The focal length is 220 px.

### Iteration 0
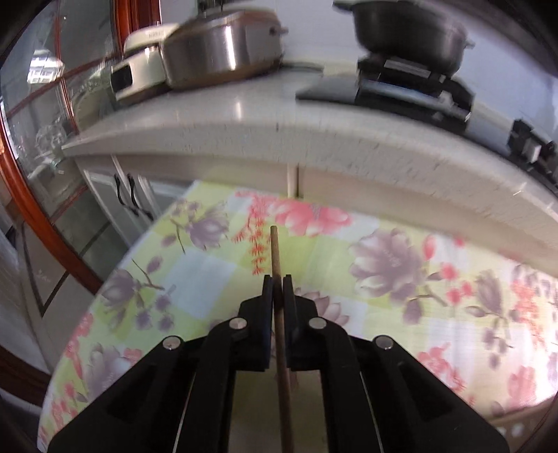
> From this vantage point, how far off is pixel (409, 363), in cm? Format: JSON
{"value_cm": 5.5}

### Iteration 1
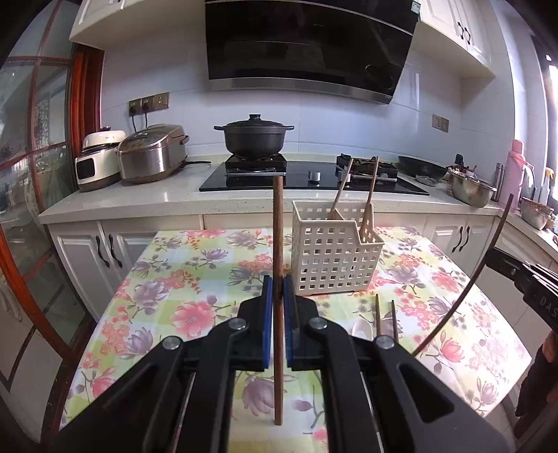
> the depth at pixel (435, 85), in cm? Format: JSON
{"value_cm": 87.9}
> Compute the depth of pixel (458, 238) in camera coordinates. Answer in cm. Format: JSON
{"value_cm": 71.4}
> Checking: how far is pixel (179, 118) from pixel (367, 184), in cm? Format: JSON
{"value_cm": 94.9}

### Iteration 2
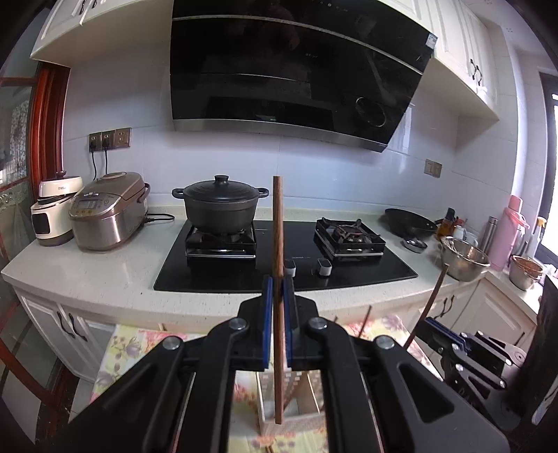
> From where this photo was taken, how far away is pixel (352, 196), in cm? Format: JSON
{"value_cm": 104.2}
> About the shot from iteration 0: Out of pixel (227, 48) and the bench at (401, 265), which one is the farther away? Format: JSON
{"value": "pixel (227, 48)"}

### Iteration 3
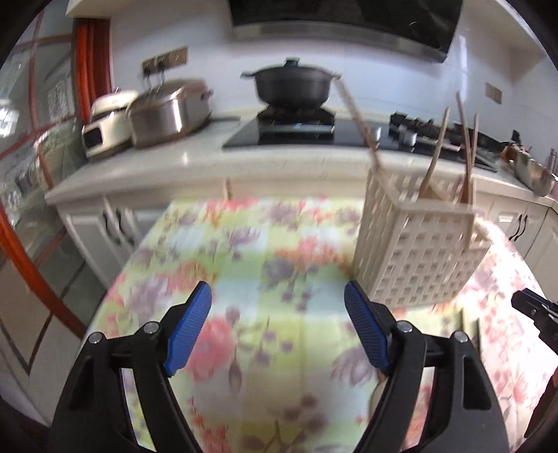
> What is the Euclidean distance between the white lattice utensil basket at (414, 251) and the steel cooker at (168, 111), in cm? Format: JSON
{"value_cm": 68.3}
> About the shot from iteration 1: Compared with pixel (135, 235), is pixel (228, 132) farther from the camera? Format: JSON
{"value": true}
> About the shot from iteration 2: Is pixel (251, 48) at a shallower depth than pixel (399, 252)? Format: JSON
{"value": true}
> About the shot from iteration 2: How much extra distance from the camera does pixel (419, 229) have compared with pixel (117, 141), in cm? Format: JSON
{"value_cm": 16.6}
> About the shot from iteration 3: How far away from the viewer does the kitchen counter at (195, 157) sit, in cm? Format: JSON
{"value_cm": 41.8}
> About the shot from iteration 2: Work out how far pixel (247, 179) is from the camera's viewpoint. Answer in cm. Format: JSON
{"value_cm": 91.6}
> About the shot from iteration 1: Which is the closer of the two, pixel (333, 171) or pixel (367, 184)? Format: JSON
{"value": "pixel (367, 184)"}
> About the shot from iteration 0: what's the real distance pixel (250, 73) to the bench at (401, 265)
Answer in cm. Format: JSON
{"value_cm": 48.1}
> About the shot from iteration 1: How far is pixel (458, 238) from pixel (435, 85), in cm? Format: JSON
{"value_cm": 103.0}
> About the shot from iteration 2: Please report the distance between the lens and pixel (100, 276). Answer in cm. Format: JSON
{"value_cm": 44.2}
